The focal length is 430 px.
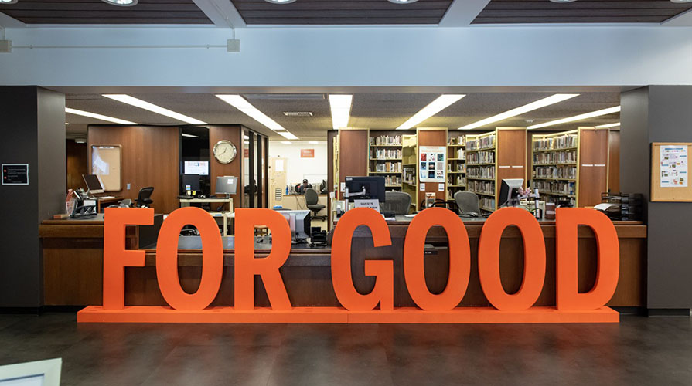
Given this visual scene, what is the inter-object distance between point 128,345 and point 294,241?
75.2 inches

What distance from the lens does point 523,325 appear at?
445cm

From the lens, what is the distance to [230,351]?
12.3ft

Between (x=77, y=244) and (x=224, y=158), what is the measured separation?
22.1 feet

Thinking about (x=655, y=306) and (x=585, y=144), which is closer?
(x=655, y=306)

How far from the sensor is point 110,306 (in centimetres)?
460

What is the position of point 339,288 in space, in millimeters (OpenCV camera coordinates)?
(-65, 997, 4508)

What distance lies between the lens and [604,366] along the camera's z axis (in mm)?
3504

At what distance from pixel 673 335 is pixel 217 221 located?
932 cm

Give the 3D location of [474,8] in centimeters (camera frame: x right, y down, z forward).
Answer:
(125, -180, 421)

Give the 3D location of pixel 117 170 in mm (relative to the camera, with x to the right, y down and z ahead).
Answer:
(-5926, -593, 11219)

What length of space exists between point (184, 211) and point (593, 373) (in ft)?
13.1

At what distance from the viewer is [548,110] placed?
824 cm

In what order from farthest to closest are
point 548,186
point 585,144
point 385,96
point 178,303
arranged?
point 548,186 → point 585,144 → point 385,96 → point 178,303

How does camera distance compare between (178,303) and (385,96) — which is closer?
(178,303)

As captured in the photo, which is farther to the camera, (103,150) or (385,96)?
(103,150)

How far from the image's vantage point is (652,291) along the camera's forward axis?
4.75m

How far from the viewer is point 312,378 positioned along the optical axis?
325 cm

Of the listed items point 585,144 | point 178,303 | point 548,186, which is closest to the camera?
point 178,303

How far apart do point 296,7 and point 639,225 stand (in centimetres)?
437

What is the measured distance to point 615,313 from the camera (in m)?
4.59

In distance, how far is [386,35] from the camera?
15.7 ft

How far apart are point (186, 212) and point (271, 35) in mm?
2156
